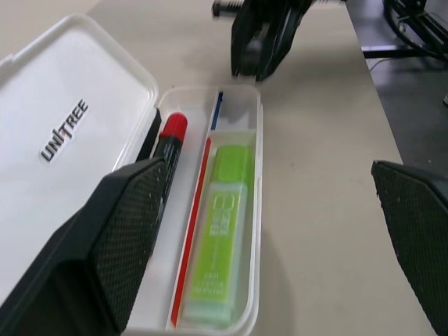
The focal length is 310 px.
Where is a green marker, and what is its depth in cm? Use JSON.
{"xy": [209, 301], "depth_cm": 15.3}
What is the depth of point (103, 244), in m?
0.06
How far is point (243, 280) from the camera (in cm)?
16.5
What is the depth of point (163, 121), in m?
0.26
